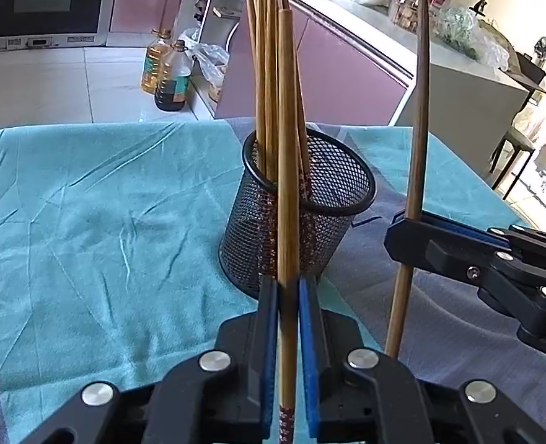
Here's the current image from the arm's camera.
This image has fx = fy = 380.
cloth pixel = (4, 234)
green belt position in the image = green belt not found
